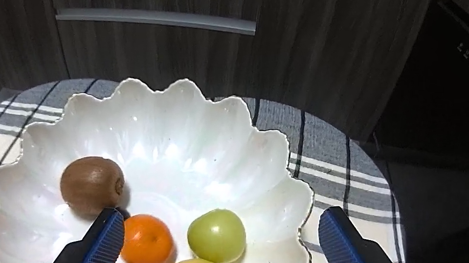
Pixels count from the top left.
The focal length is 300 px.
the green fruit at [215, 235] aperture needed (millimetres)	44
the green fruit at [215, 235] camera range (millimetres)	219
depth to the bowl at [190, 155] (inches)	12.5
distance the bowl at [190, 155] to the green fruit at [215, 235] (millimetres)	115
